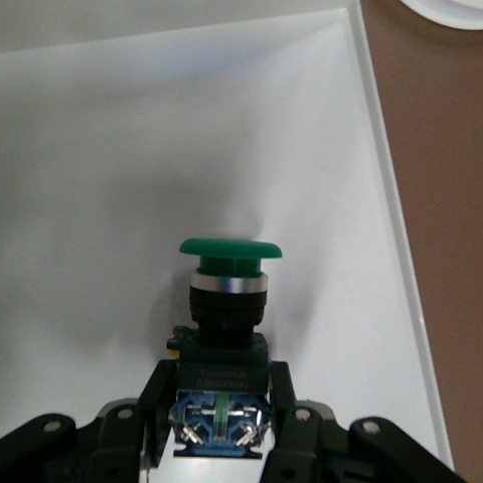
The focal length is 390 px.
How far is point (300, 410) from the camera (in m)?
0.118
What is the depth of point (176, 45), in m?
0.182
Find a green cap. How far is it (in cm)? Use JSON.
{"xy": [226, 257], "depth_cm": 13.5}
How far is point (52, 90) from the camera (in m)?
0.174
